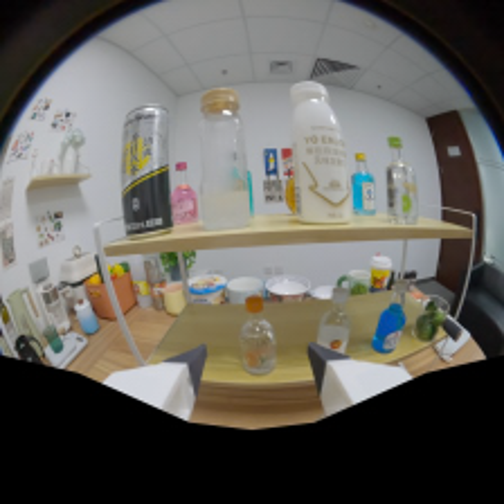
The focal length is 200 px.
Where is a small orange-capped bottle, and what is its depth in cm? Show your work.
Position in the image: (257, 343)
Endpoints: (241, 335), (273, 335)
Apparent span = 273 - 241 = 32 px
Physical span ≈ 3.3 cm
Depth = focal length · physical span / apparent span = 200 · 3.3 / 32 = 20.6 cm
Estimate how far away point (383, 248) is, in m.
1.945
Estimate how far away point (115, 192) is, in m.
1.015
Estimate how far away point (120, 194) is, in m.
1.059
